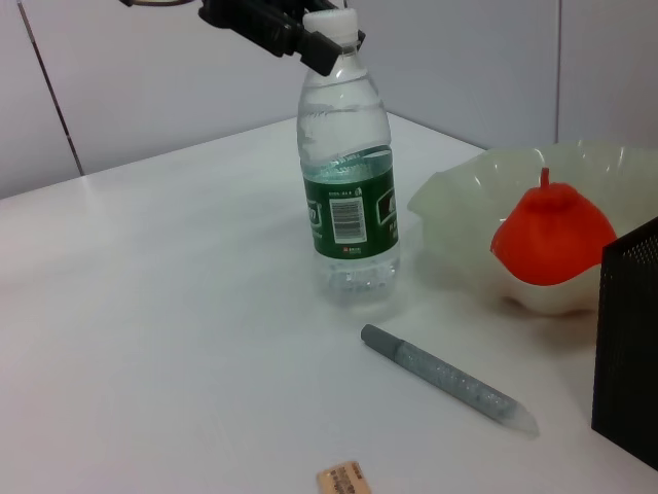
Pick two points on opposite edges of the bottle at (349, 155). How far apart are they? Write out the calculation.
Actual size: about 6.3 cm
Edges: (300, 160), (390, 152)
Size in pixels = sqrt((390 - 300)^2 + (160 - 152)^2) = 90 px
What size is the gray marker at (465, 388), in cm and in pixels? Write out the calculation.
Actual size: about 12.6 cm
Edges: (362, 331), (537, 428)
Size in pixels = sqrt((537 - 362)^2 + (428 - 331)^2) = 200 px
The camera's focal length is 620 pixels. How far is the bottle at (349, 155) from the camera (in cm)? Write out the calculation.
Distance from the camera = focal length * actual size / size in pixels = 620 * 6.3 / 90 = 43.4 cm
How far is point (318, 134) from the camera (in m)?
0.416
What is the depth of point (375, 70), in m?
0.849
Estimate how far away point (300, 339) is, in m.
0.432
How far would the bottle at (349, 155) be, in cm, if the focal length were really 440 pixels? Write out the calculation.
Distance from the camera = focal length * actual size / size in pixels = 440 * 6.3 / 90 = 30.8 cm
